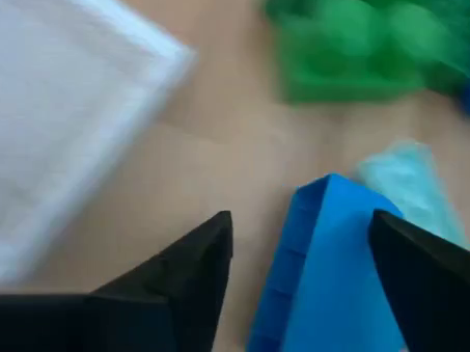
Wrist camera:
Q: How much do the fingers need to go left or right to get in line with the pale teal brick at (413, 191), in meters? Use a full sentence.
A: With respect to the gripper tips, the lateral displacement of the pale teal brick at (413, 191) is 0.047 m right.
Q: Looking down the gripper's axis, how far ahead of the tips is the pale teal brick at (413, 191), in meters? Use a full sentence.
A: In the gripper's forward direction, the gap from the tips to the pale teal brick at (413, 191) measures 0.026 m.
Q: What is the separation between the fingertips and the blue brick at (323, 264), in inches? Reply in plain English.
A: Straight-line range from the fingertips to the blue brick at (323, 264): 0.6 in.
